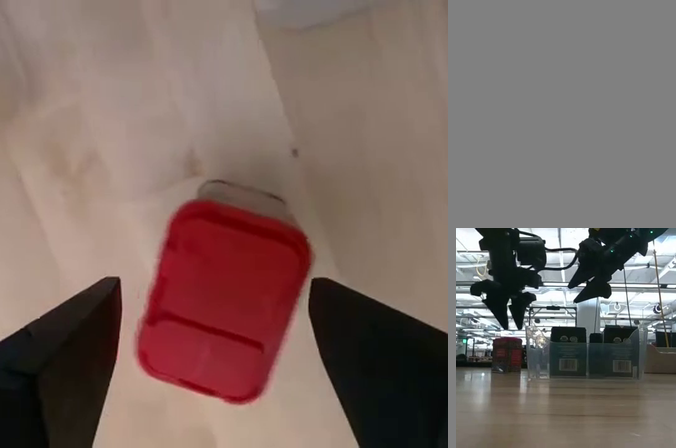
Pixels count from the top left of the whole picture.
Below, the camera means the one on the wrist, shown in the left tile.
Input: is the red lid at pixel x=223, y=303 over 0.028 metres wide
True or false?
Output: true
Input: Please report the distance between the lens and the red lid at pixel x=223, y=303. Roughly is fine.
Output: 13 centimetres or so.
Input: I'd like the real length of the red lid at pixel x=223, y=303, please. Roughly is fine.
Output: I'd put the red lid at pixel x=223, y=303 at 6 centimetres.
